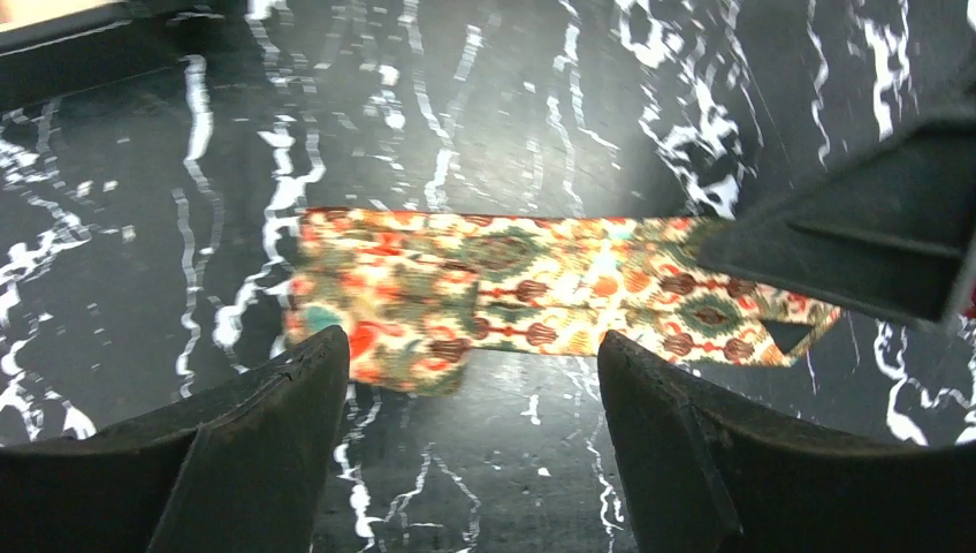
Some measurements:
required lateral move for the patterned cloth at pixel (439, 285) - left
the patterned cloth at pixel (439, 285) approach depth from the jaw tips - 0.041 metres
